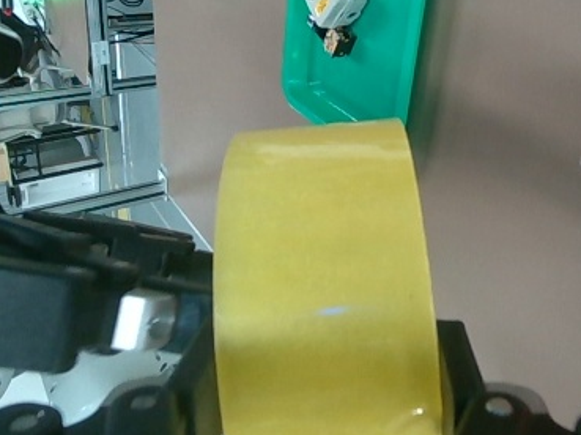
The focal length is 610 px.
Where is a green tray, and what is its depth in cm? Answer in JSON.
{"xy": [364, 85], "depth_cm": 78.6}
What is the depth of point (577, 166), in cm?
55.5
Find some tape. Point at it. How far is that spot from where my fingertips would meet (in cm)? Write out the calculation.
Where the fingertips would meet: at (340, 350), depth: about 16.4 cm
Tape: at (325, 319), depth: about 15.1 cm
Forward = object depth - fingertip depth = 15.1 - 16.4 = -1.3 cm
Right of the fingertips: about -0.3 cm
Down from the fingertips: about -1.3 cm
Total distance = sqrt(forward^2 + right^2 + down^2) = sqrt((-1.3)^2 + (-0.3)^2 + (-1.3)^2) = 1.9 cm
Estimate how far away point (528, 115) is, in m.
0.591
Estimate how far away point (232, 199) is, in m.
0.166
